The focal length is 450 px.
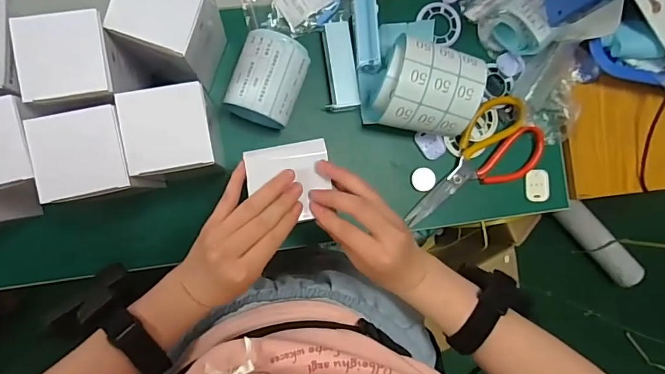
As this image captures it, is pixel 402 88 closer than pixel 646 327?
Yes

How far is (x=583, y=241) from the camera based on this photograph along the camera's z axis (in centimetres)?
133.0

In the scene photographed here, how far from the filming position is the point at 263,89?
476 mm

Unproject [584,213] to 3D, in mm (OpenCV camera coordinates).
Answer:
(699, 75, 1306)

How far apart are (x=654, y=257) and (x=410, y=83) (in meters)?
1.469

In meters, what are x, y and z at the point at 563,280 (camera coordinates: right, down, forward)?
(0.665, 0.272, 1.353)

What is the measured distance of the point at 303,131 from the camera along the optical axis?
56.0 cm

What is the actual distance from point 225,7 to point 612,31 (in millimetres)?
462

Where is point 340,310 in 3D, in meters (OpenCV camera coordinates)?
(0.006, 0.110, 0.401)

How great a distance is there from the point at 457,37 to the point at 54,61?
1.489ft

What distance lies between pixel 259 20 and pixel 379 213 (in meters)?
0.311

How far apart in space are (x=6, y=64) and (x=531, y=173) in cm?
57.7

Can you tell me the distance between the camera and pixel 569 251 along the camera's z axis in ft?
4.402

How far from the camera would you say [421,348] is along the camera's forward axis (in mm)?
437

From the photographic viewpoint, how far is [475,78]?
50.2cm

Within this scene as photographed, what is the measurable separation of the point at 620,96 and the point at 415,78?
0.996 ft

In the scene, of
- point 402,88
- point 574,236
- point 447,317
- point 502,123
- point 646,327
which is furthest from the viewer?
point 646,327

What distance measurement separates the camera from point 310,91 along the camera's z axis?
1.853 feet

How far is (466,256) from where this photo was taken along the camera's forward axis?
3.071 feet

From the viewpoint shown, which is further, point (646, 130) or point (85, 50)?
point (646, 130)

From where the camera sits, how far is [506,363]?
1.254 feet

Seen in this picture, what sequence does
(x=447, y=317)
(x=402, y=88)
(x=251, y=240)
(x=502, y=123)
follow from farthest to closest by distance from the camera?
(x=502, y=123) > (x=402, y=88) > (x=447, y=317) > (x=251, y=240)

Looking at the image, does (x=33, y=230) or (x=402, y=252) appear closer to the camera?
(x=402, y=252)
